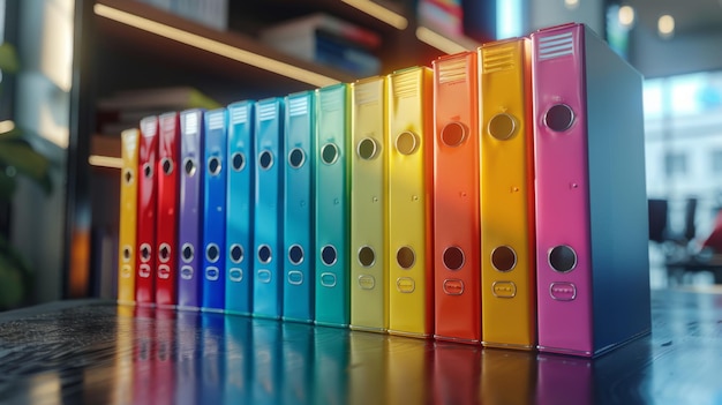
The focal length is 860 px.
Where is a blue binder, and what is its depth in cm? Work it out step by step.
Position in the image: (299, 207)
Edge pixels: (299, 94), (299, 320)
Size in pixels = 320 - 94 = 226 px
Actual size ≈ 29.5 cm
Depth = focal length × actual size / size in pixels = 860 × 29.5 / 226 = 112.3 cm
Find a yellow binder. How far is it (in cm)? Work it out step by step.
Position in the image: (410, 201)
Edge pixels: (410, 335), (412, 67)
Size in pixels = √((412 - 410)² + (335 - 67)²) = 268 px
Actual size ≈ 32.1 cm
Depth = focal length × actual size / size in pixels = 860 × 32.1 / 268 = 103.0 cm
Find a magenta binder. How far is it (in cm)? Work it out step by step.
Position in the image: (587, 195)
Edge pixels: (580, 24), (594, 354)
Size in pixels = √((594 - 580)² + (354 - 24)²) = 330 px
Actual size ≈ 35.9 cm
Depth = focal length × actual size / size in pixels = 860 × 35.9 / 330 = 93.6 cm
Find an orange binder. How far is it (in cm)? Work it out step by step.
Position in the image: (506, 195)
Edge pixels: (504, 40), (509, 345)
Size in pixels = √((509 - 504)² + (345 - 40)²) = 305 px
Actual size ≈ 34.0 cm
Depth = focal length × actual size / size in pixels = 860 × 34.0 / 305 = 95.9 cm
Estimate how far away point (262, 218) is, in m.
1.162
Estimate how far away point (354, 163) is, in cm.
108.6
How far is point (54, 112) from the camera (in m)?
1.602
